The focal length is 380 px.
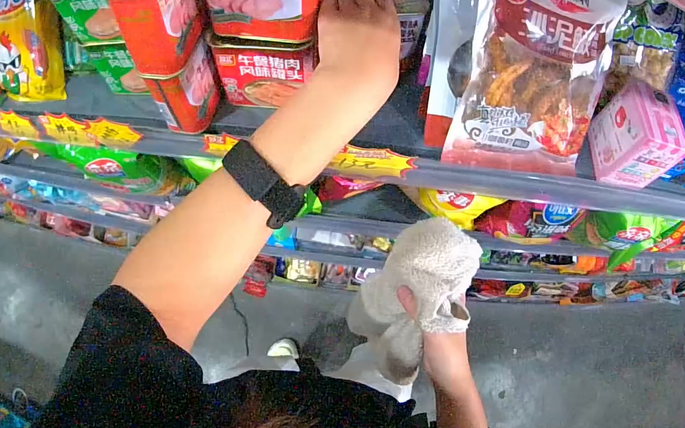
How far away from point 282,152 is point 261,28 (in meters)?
0.12

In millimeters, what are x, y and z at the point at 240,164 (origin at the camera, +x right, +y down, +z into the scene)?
(-65, -31, 234)

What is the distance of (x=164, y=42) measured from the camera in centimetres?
24.1

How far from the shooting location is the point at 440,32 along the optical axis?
0.32 meters

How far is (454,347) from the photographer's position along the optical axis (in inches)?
12.97

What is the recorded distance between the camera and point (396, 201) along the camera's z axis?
597 mm

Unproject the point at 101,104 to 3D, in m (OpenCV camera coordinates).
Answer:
(-0.284, -0.123, 0.369)

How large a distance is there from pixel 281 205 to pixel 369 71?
0.11 meters

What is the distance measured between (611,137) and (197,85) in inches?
16.87

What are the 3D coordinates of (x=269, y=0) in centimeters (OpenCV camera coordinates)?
(-5.4, -15.8, 24.8)

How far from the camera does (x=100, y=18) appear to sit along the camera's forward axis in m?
0.26

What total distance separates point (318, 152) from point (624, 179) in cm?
35.4

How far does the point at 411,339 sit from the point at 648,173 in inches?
12.62

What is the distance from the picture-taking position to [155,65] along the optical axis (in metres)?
0.26

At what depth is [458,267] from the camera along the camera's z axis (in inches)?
12.82

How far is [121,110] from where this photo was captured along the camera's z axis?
0.36 metres

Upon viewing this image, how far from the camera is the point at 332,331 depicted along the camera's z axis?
126.0 centimetres
